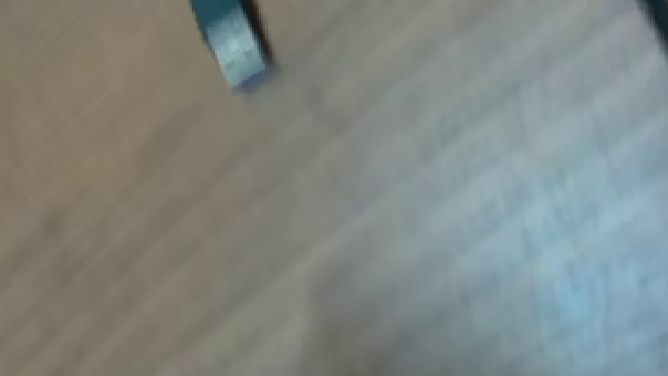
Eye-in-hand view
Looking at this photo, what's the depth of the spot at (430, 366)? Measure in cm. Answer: The spot at (430, 366) sits about 15.6cm away.
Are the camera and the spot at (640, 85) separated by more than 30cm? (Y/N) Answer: N
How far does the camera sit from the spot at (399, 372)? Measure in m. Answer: Its depth is about 0.159m.
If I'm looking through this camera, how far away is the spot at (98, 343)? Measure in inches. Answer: The spot at (98, 343) sits about 7.8in away.
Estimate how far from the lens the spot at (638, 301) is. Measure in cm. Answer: I'd say 14.0cm.
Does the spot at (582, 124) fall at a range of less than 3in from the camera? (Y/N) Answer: N
